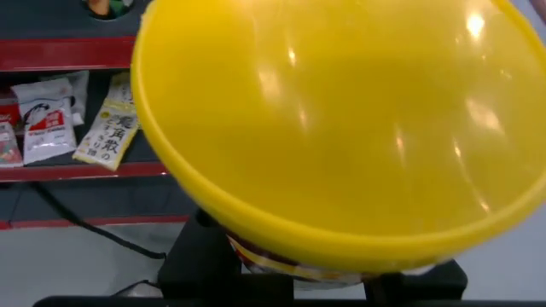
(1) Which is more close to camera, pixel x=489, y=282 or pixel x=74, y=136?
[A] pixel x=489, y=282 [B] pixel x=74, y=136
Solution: [B] pixel x=74, y=136
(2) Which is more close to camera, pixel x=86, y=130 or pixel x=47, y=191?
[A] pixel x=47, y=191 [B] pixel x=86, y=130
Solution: [B] pixel x=86, y=130
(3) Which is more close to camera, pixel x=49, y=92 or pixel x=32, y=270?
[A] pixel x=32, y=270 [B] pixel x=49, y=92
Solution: [B] pixel x=49, y=92
